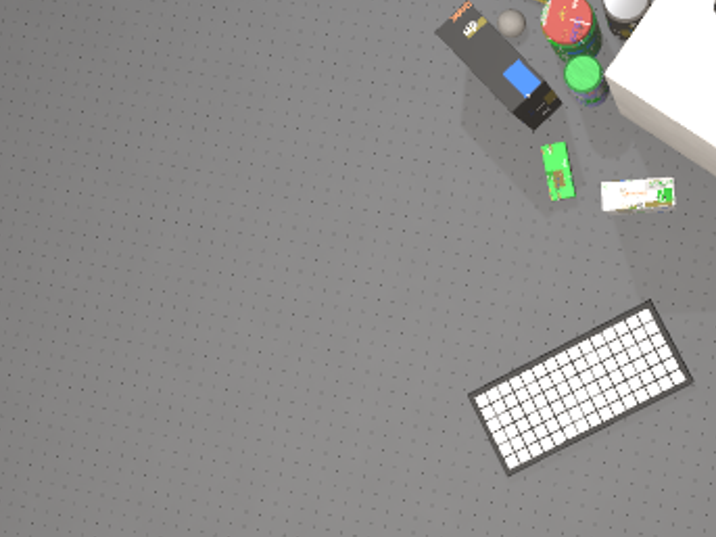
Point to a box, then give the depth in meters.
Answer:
(558, 170), 1.282 meters

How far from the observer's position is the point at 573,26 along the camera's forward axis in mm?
1151

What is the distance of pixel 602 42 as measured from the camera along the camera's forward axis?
127.1 cm

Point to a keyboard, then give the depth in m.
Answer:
[579, 387], 1.289 m

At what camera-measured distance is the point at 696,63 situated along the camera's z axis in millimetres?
945

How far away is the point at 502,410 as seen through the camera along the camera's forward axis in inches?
52.16
